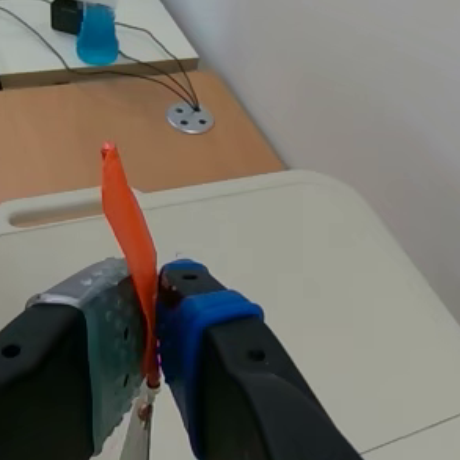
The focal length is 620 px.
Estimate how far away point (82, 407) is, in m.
0.102
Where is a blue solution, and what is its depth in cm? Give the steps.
Pixel: (96, 41)
Edge pixels: (98, 5), (98, 65)
Apparent size = 65 − 5 = 60 px
True size ≈ 9.0 cm
Distance = focal length × true size / apparent size = 620 × 9.0 / 60 = 93.0 cm
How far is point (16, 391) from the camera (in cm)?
8.1
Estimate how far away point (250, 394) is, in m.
0.080
